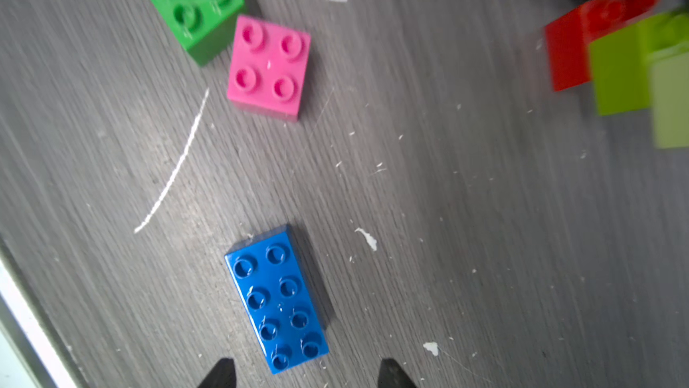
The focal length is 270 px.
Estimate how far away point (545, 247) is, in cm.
15.3
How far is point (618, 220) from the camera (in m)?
0.15
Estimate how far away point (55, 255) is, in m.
0.14
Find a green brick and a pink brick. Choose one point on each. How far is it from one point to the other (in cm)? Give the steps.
Green brick: pixel (198, 3), depth ~ 10.9 cm
Pink brick: pixel (270, 53), depth ~ 11.2 cm
Gap across the image ~ 3.3 cm
Depth gap = 11.2 - 10.9 = 0.3 cm
Total distance = sqrt(gap across the image**2 + depth gap**2) = sqrt(3.3**2 + 0.3**2) = 3.3 cm
